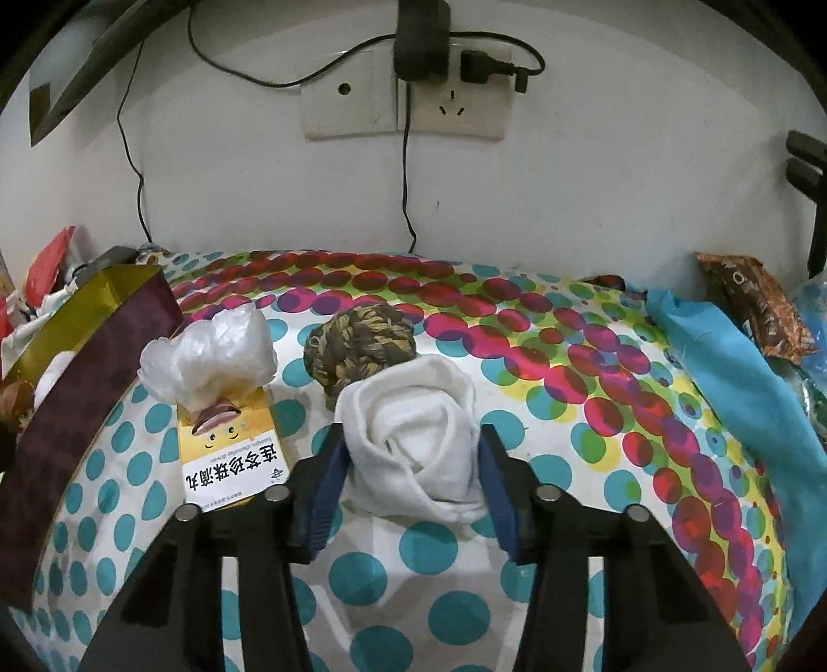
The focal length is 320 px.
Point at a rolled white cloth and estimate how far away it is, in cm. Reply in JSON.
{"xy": [413, 440], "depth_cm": 9.1}
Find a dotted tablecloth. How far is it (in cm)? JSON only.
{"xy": [445, 610], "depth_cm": 9.4}
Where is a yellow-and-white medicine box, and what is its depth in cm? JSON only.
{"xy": [228, 455], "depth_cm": 11.0}
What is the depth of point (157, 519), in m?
0.11
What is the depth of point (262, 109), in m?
0.19
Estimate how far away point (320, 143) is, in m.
0.21
